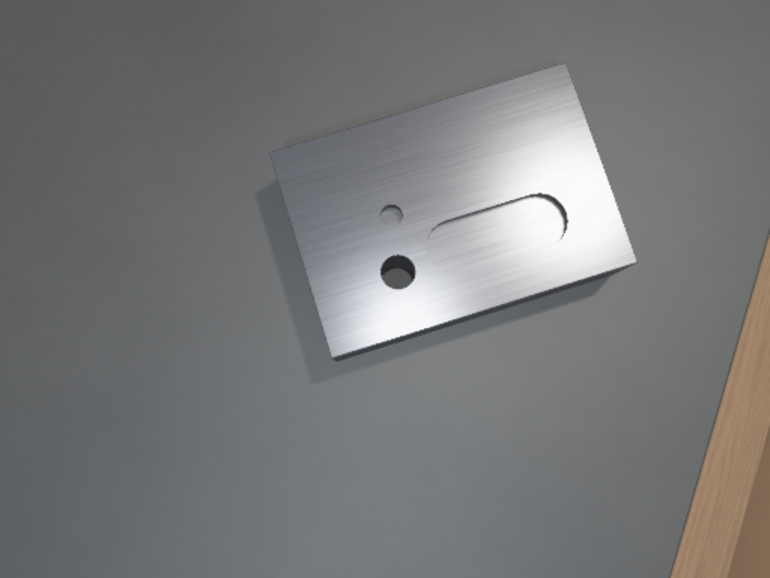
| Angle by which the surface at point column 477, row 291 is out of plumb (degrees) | 90 |
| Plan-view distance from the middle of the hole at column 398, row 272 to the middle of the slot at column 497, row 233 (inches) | 2.1 |
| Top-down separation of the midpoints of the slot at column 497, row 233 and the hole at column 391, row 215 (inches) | 2.2 |
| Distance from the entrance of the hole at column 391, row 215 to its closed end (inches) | 0.3 |
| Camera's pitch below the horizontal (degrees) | 83 |
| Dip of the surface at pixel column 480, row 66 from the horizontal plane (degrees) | 0 |
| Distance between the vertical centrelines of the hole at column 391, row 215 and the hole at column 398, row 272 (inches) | 1.2 |
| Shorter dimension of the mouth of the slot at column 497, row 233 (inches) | 1.1 |
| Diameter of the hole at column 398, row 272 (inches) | 0.7 |
